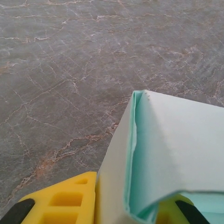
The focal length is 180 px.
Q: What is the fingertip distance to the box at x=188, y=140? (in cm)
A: 5cm
